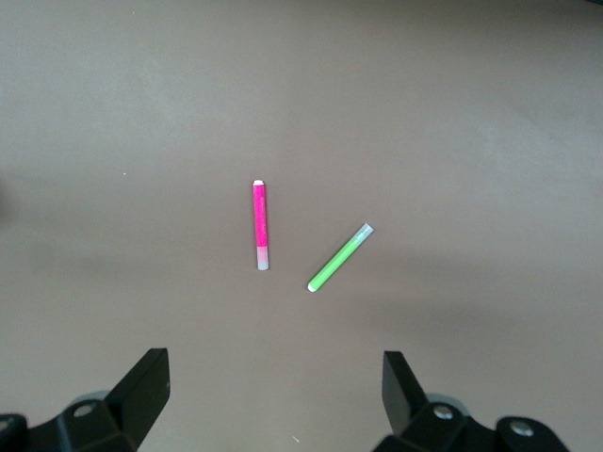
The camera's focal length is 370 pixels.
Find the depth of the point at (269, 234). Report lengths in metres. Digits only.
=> 0.549
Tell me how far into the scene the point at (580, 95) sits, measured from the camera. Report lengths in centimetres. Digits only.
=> 51.6
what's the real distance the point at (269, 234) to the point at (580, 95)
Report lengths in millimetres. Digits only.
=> 491
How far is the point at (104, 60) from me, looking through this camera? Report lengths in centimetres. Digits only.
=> 50.5
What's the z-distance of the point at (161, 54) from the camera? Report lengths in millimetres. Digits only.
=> 504
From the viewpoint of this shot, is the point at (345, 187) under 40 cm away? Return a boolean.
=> False
